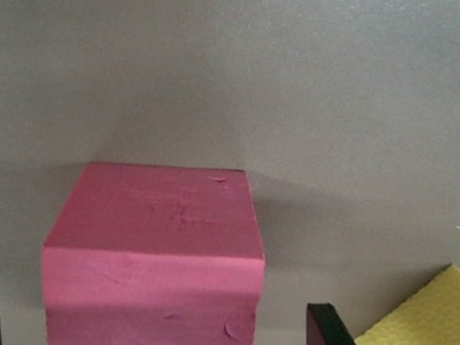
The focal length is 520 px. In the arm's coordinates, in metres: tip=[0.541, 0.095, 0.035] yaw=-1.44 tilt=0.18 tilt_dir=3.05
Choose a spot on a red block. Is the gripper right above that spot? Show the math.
Red block: pixel (156, 309)
Where the gripper would land: (154, 314)
Gap right in the picture ≈ 0.002 m
Gap up in the picture ≈ 0.015 m
Picture right, in the arm's axes = (cos(yaw), sin(yaw)) = (cos(-1.44), sin(-1.44)) = (0.130, -0.991)
Picture up, in the arm's axes = (-sin(yaw), cos(yaw)) = (0.991, 0.130)
Move = gap right * picture right + gap up * picture up = 0.002 * (0.130, -0.991) + 0.015 * (0.991, 0.130) = (0.015, 0.000) m
Goal = tip + move = (0.541, 0.095) + (0.015, 0.000) = (0.556, 0.095) m
Length of the move = sqrt(0.015^2 + 0.000^2) = 0.015 m
Lined up (within 0.02 m)? 0.015 < 0.02, so yes
